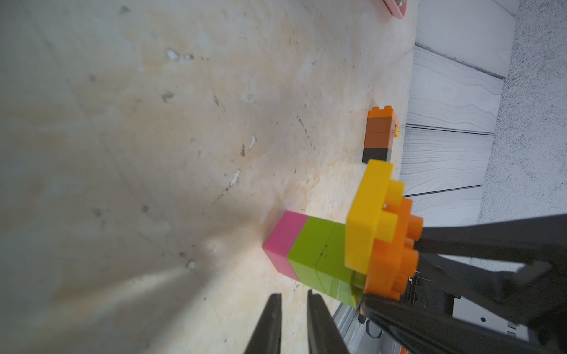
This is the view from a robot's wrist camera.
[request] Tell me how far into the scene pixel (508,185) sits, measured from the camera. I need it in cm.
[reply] 51.6
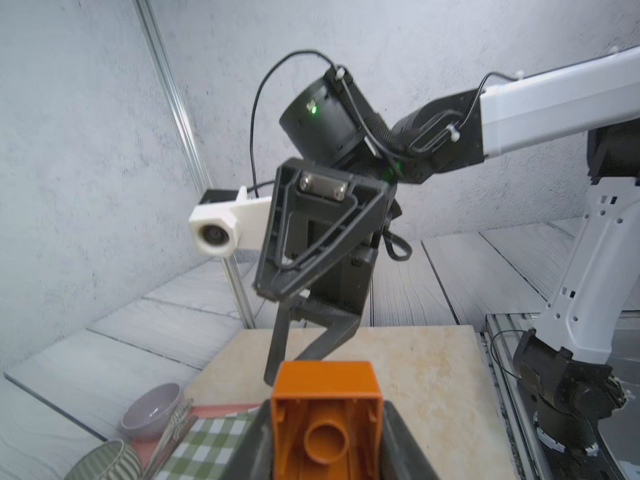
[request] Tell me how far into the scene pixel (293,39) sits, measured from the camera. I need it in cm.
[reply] 65.3
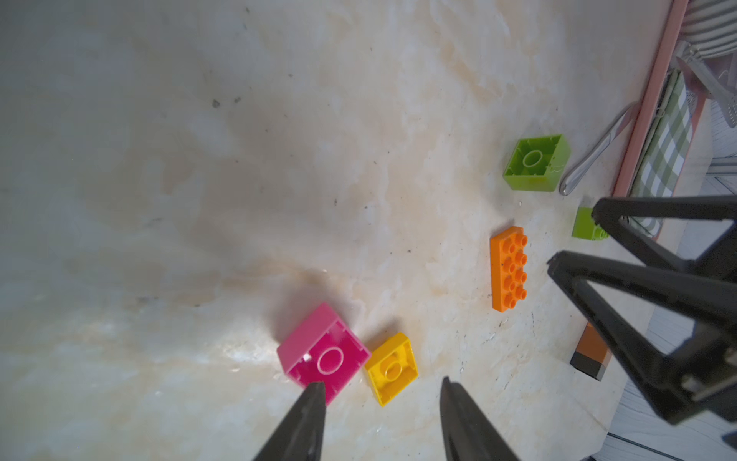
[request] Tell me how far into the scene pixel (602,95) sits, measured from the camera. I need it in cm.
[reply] 25.6
